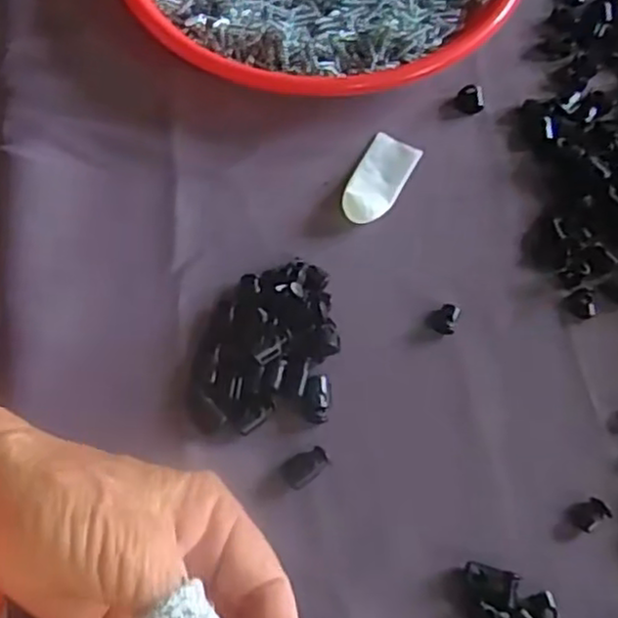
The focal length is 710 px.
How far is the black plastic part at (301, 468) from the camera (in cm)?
31.1
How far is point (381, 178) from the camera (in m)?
0.365
